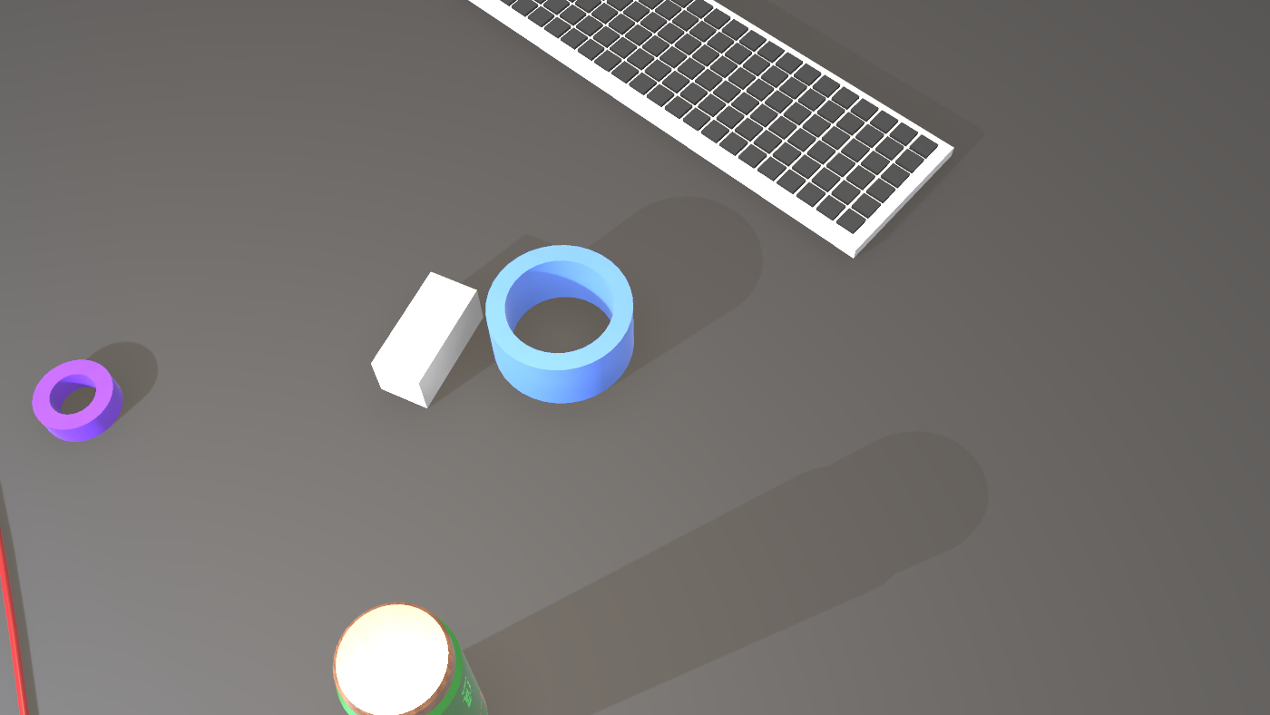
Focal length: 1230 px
> Distance from the keyboard at [743, 105] to the box at [428, 339]? Report lengths in millimeters. Tell me briefly.
Around 324 mm, point to point.
> Less than 400 mm between the lens and the keyboard at [743, 105]? Yes or no?
No
> Give me the range from the camera to point [710, 64]. Report lengths in millimeters. Answer in a sentence.
It's roughly 1006 mm from the lens.
> Next: point [1245, 113] or point [327, 671], which is closer to the camera? Answer in a sentence.
Point [327, 671] is nearer.
> Checking: how far is point [962, 13] from my camera right now? Report lengths in millimeters. Tell me briefly.
1051 mm or so.
> The box at [428, 339] is how far from the camera? Report lengths in millimeters. Answer in a sentence.
The box at [428, 339] sits about 851 mm away.
> For this image, is the camera closer to point [561, 84] or not, when compared with point [744, 607]? Yes or no?
No
